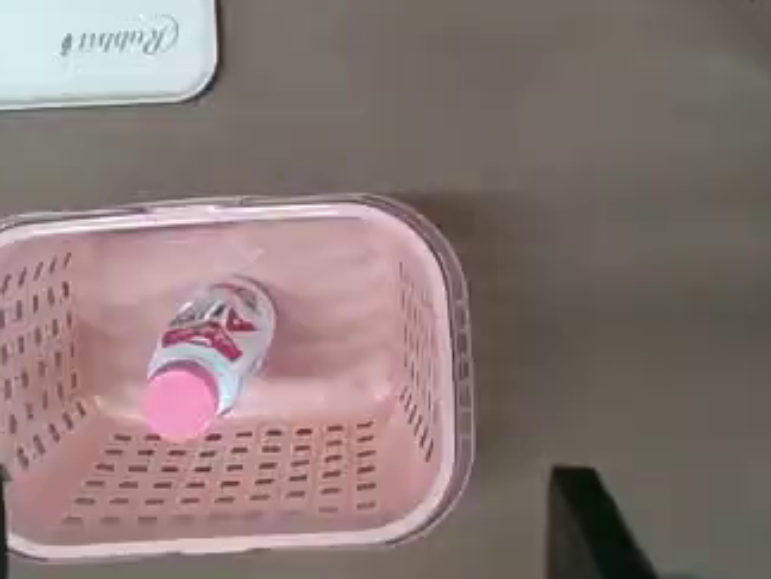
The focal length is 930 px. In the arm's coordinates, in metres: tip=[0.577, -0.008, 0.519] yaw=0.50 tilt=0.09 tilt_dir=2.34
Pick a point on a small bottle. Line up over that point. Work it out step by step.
Small bottle: at (215, 344)
Spot straight below the gripper: (350, 219)
Error right in the picture ≈ -0.073 m
Error up in the picture ≈ -0.056 m
Picture right, in the arm's axes = (cos(yaw), sin(yaw)) = (cos(0.50), sin(0.50)) = (0.878, 0.479)
Picture up, in the arm's axes = (-sin(yaw), cos(yaw)) = (-0.479, 0.878)
Move = error right · picture right + error up · picture up = -0.073 · (0.878, 0.479) + (-0.056) · (-0.479, 0.878) = (-0.037, -0.084) m
Target = tip + move = (0.577, -0.008) + (-0.037, -0.084) = (0.540, -0.092) m
Distance to move = √((-0.037)² + (-0.084)²) = 0.092 m
Lined up before the move (within 0.02 m)? 0.092 ≥ 0.02, so no
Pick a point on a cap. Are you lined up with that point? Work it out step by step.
Cap: at (182, 403)
Spot straight below the gripper: (350, 219)
Error right in the picture ≈ -0.083 m
Error up in the picture ≈ -0.078 m
Picture right, in the arm's axes = (cos(yaw), sin(yaw)) = (cos(0.50), sin(0.50)) = (0.878, 0.479)
Picture up, in the arm's axes = (-sin(yaw), cos(yaw)) = (-0.479, 0.878)
Move = error right · picture right + error up · picture up = -0.083 · (0.878, 0.479) + (-0.078) · (-0.479, 0.878) = (-0.036, -0.108) m
Target = tip + move = (0.577, -0.008) + (-0.036, -0.108) = (0.541, -0.116) m
Distance to move = √((-0.036)² + (-0.108)²) = 0.114 m
Lined up (within 0.02 m)? 0.114 ≥ 0.02, so no
